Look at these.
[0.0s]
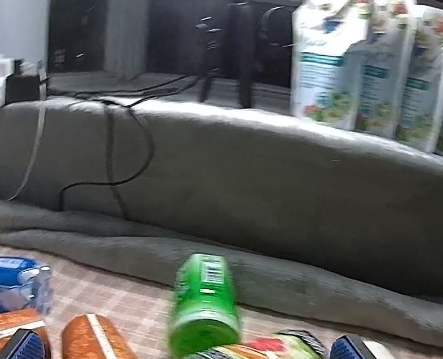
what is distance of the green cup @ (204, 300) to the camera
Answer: The z-distance from the camera to the green cup @ (204, 300) is 283 millimetres.
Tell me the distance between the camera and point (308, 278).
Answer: Point (308, 278) appears at a camera distance of 362 millimetres.
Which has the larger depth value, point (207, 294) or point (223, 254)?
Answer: Of point (207, 294) and point (223, 254), the more distant from the viewpoint is point (223, 254).
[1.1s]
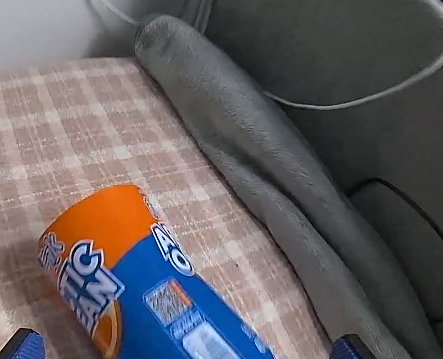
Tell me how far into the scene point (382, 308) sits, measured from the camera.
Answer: Seen from the camera, point (382, 308) lies at a depth of 203 millimetres.
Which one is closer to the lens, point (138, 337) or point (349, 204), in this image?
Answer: In the comparison between point (138, 337) and point (349, 204), the closer to the camera is point (138, 337).
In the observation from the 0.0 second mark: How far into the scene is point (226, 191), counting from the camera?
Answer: Measured from the camera, point (226, 191) is 398 millimetres away.
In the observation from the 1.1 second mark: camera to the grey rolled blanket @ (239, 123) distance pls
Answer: The image puts the grey rolled blanket @ (239, 123) at a depth of 257 millimetres.
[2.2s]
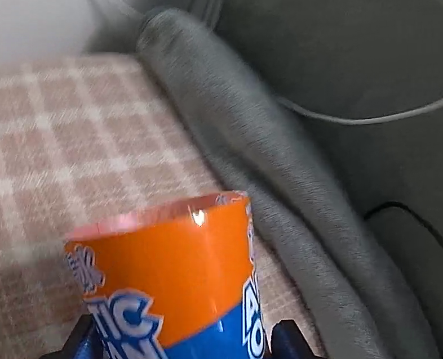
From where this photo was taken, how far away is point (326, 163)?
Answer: Point (326, 163) sits 232 millimetres from the camera.
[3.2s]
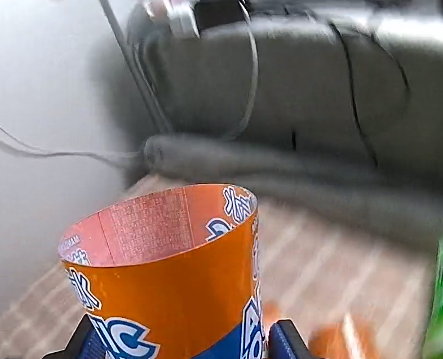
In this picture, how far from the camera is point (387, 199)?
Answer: Relative to the camera, point (387, 199) sits at a depth of 319 millimetres.
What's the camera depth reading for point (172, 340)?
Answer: Relative to the camera, point (172, 340) sits at a depth of 79 millimetres.
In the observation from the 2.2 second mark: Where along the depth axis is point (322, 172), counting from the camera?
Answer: In camera coordinates, point (322, 172) has a depth of 221 millimetres.
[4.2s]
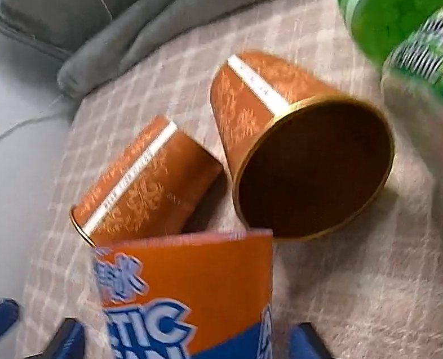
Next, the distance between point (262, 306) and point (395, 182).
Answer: The distance of point (262, 306) from point (395, 182) is about 90 millimetres.
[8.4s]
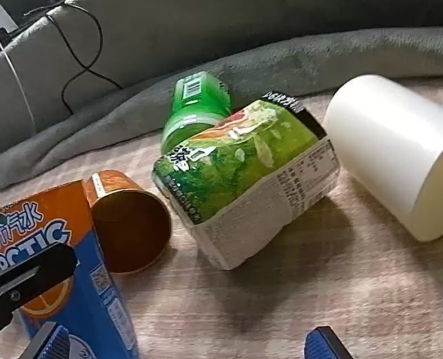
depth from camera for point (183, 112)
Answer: Point (183, 112) appears at a camera distance of 287 millimetres.
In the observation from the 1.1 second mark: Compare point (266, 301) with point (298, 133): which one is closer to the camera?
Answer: Between point (266, 301) and point (298, 133), the one more in the foreground is point (266, 301).
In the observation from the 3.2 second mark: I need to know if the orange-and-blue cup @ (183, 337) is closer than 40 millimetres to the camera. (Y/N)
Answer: N
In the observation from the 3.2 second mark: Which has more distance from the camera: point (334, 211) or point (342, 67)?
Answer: Measured from the camera, the farther of point (342, 67) and point (334, 211) is point (334, 211).
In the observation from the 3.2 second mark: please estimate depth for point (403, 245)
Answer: In camera coordinates, point (403, 245) has a depth of 318 millimetres.
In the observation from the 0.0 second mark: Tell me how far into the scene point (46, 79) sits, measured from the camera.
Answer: The estimated depth of point (46, 79) from the camera is 440 millimetres.
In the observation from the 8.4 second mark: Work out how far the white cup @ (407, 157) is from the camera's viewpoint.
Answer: The image puts the white cup @ (407, 157) at a depth of 158 millimetres.
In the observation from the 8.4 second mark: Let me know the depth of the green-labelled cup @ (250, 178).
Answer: The green-labelled cup @ (250, 178) lies at roughly 188 millimetres from the camera.
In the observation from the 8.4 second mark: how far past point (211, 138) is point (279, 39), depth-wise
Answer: From the camera, point (279, 39) is more distant than point (211, 138) by 154 millimetres.
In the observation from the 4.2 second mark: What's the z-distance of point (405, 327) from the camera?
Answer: By my estimate, point (405, 327) is 117 millimetres from the camera.
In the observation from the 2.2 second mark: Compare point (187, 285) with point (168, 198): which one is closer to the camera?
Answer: Checking point (187, 285) against point (168, 198), the one with less depth is point (187, 285).
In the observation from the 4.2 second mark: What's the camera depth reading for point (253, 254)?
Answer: Point (253, 254) has a depth from the camera of 102 millimetres.
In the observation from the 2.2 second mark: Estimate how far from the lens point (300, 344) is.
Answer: The depth at point (300, 344) is 94 millimetres.
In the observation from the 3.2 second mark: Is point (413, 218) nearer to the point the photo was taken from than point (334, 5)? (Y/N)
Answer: Y
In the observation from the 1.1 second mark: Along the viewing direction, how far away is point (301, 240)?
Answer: The z-distance from the camera to point (301, 240) is 231 millimetres.
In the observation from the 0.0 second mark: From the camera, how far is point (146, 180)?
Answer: Seen from the camera, point (146, 180) lies at a depth of 413 millimetres.
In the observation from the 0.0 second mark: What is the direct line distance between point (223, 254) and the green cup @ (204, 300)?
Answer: The distance separating point (223, 254) and the green cup @ (204, 300) is roughly 103 millimetres.
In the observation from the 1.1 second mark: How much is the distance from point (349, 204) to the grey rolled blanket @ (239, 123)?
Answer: The estimated distance from the grey rolled blanket @ (239, 123) to point (349, 204) is 99 millimetres.
